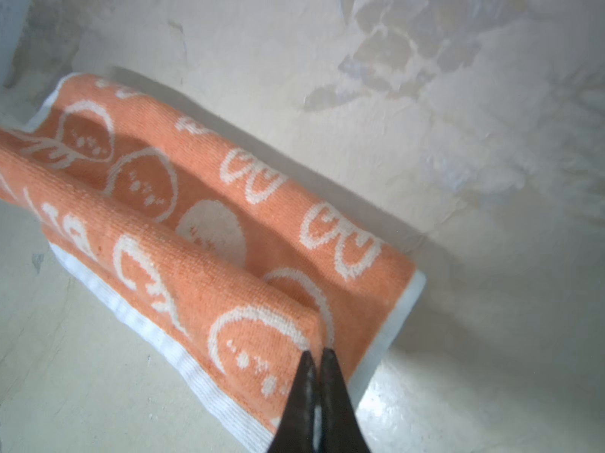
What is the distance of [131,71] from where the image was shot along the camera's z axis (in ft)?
0.672

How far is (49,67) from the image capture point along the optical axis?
0.243 m

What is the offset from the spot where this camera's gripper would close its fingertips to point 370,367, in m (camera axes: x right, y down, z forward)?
(0.023, 0.004, 0.008)

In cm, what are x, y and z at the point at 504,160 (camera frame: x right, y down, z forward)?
(9.4, -2.9, 11.3)

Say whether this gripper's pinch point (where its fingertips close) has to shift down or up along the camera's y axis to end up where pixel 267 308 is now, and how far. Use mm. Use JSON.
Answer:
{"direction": "up", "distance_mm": 19}

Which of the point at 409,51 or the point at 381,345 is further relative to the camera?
the point at 409,51

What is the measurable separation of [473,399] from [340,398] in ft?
0.287

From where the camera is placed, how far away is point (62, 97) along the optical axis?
0.187 meters

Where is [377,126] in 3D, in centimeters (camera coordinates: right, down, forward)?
(4.1, -5.1, 13.5)

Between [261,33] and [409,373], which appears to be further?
[261,33]

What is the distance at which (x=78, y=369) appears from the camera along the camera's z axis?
0.699 feet

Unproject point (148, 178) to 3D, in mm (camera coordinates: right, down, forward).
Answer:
(-94, -28, 163)

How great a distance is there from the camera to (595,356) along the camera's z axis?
0.099 m

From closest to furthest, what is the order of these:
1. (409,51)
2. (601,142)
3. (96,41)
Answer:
(601,142) < (409,51) < (96,41)

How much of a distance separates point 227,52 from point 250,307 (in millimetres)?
158

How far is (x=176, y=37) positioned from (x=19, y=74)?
19.0 cm

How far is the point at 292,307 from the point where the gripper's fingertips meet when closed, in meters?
0.022

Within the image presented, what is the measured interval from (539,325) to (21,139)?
1.014 feet

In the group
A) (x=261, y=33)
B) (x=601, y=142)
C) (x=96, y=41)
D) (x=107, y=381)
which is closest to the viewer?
(x=601, y=142)

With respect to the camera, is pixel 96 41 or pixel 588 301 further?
pixel 96 41

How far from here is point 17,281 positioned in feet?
0.812

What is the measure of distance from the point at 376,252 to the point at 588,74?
117 mm

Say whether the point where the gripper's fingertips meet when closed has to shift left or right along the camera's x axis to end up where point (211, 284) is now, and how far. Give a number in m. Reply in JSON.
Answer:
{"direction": "left", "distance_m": 0.043}

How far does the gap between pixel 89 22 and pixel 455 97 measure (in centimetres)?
29.4

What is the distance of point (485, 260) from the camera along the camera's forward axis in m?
0.115

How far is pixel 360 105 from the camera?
13.9 centimetres

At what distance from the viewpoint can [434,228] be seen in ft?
0.403
